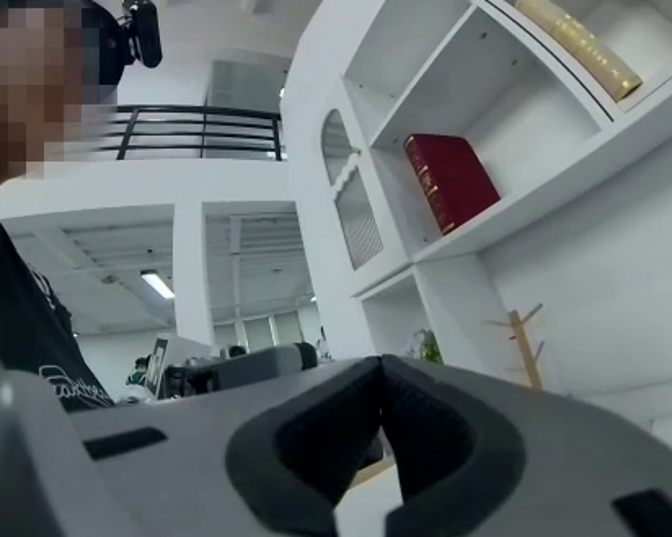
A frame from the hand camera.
depth of the spot at pixel (410,395) 3.4 inches
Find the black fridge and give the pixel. no black fridge in this image
Where in the image do you see a red book, and how far from the camera (in inches)? (450,181), 16.2 inches
quick q: the spot at pixel (374,66) farther from cam than the spot at pixel (180,160)? Return a boolean. false
